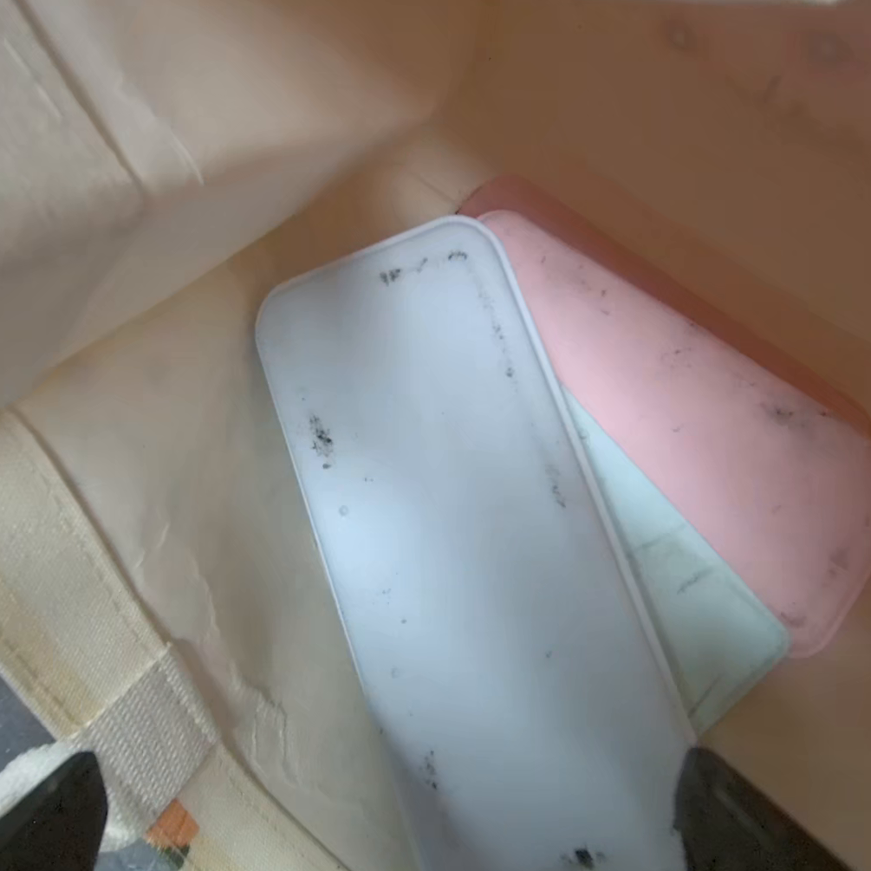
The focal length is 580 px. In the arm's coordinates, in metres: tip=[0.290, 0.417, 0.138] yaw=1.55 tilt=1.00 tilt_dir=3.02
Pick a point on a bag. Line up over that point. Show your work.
Bag: at (72, 93)
Going straight down, the gripper lands at: (331, 809)
Gap right in the image ≈ -0.056 m
Gap up in the image ≈ 0.082 m
Image right, in the arm's axes = (cos(yaw), sin(yaw)) = (cos(1.55), sin(1.55)) = (0.021, 1.000)
Image up, in the arm's axes = (-sin(yaw), cos(yaw)) = (-1.000, 0.021)
Move = gap right × image right + gap up × image up = -0.056 × (0.021, 1.000) + 0.082 × (-1.000, 0.021) = (-0.083, -0.054) m
Target = tip + move = (0.290, 0.417) + (-0.083, -0.054) = (0.207, 0.363) m
Length of the move = √((-0.083)² + (-0.054)²) = 0.099 m
Lined up before moving (within 0.02 m)? 0.099 ≥ 0.02, so no
